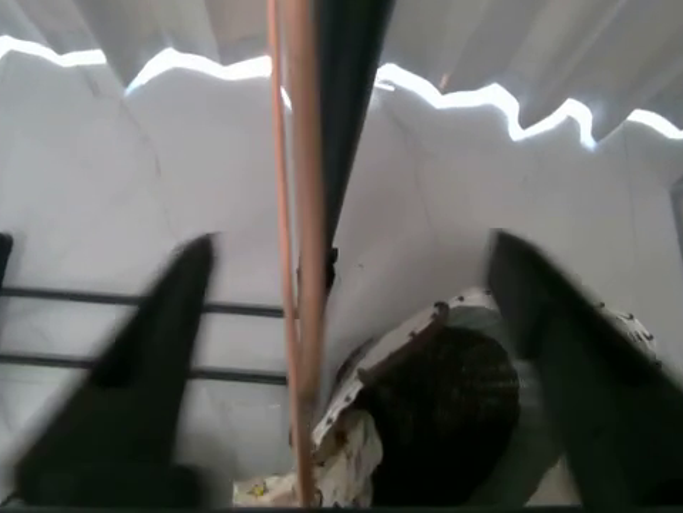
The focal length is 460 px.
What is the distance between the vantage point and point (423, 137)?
3.804 ft

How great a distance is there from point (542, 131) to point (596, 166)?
159mm

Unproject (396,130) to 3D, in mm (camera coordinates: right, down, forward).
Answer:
(136, -315, 1156)

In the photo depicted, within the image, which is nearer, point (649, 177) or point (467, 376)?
point (467, 376)

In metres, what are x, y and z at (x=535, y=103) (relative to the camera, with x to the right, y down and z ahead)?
(0.475, -0.375, 1.143)

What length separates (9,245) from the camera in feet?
3.284

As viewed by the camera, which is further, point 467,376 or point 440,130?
point 440,130

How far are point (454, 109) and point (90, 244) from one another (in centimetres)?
94.5

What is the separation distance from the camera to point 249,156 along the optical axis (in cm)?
110.9

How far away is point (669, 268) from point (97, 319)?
4.424ft

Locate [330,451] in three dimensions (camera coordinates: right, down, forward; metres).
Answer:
(-0.015, 0.263, 0.619)

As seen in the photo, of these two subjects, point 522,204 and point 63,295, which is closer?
point 63,295

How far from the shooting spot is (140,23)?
1032 millimetres

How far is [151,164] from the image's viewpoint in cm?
108.3

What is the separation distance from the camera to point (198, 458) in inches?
37.37

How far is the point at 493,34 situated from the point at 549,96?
22.2 cm

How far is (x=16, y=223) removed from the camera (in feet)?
3.346

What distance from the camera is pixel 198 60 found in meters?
1.141

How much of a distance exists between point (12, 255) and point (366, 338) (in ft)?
2.721

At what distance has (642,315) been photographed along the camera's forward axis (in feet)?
3.663

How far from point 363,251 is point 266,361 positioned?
0.334 metres
